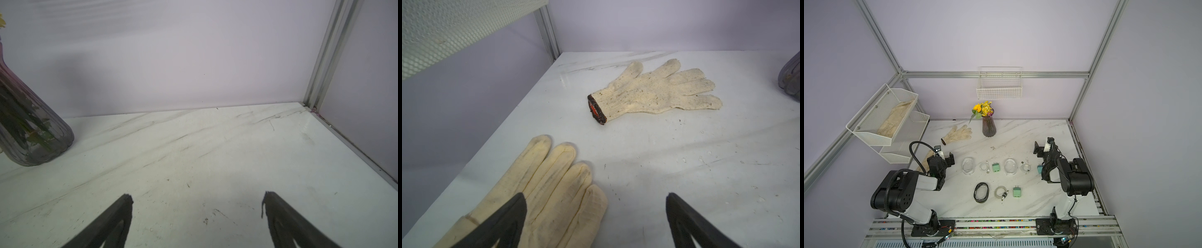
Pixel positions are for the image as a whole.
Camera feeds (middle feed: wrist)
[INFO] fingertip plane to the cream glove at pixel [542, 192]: 46 millimetres
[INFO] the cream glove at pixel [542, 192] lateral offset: 63 millimetres to the left
